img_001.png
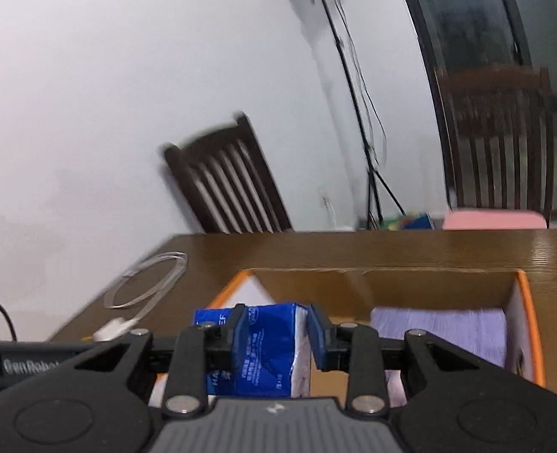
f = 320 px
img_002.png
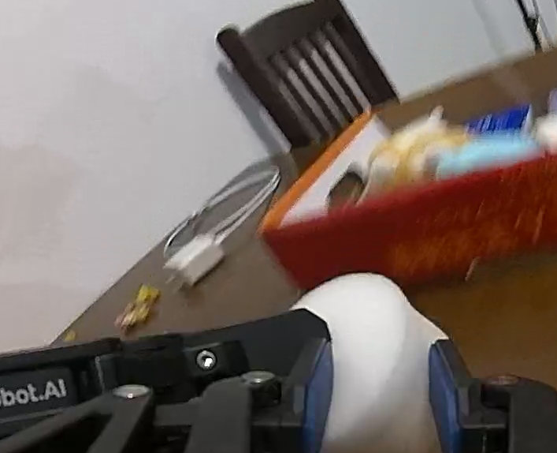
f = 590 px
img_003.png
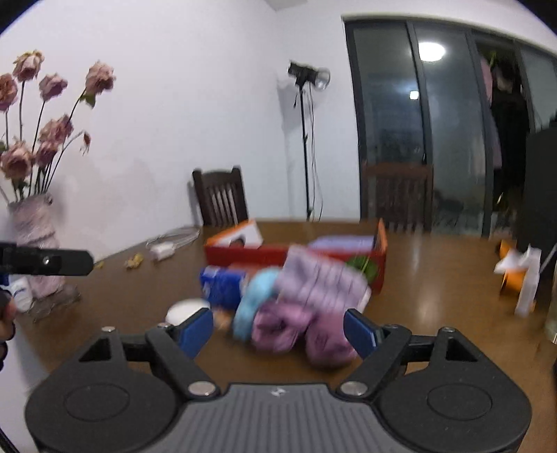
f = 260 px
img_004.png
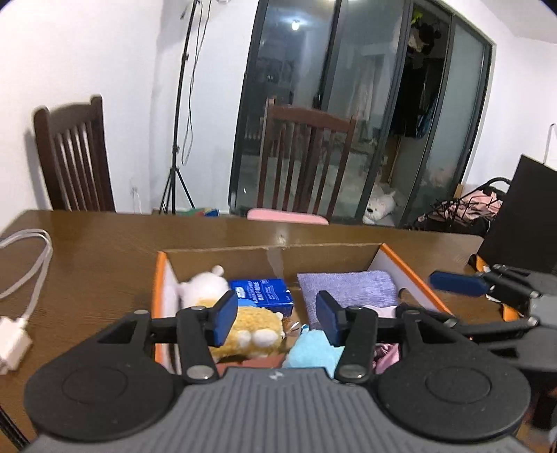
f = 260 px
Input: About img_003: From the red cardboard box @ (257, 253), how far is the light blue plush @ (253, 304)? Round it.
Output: I get 0.16 m.
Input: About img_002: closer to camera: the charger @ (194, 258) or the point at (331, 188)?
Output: I'd say the point at (331, 188).
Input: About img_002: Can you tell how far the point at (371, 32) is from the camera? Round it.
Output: The camera is 1.41 m from the point at (371, 32).
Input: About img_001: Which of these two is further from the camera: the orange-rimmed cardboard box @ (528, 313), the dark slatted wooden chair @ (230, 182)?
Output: The dark slatted wooden chair is further.
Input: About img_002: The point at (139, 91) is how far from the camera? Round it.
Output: Roughly 0.92 m from the viewpoint.
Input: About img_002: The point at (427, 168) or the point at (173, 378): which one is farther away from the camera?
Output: Farther: the point at (427, 168)
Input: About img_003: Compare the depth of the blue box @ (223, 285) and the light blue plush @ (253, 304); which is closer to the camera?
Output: Pretty sure it's the light blue plush.
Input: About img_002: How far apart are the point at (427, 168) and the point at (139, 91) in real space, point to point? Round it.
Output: Estimated: 0.62 m.
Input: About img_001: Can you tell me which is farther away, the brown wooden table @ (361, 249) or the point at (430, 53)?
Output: It's the point at (430, 53).
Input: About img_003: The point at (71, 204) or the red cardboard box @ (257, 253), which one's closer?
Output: It looks like the red cardboard box @ (257, 253) is nearer.
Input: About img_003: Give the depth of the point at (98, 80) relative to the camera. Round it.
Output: Depth: 0.36 m.
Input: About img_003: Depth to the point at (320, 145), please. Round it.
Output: I'd estimate 1.96 m.
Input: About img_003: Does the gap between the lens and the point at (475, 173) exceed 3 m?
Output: no
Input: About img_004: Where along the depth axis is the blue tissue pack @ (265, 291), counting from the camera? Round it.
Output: Estimated at 0.32 m.
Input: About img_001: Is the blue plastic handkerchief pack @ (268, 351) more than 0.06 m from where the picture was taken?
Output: yes
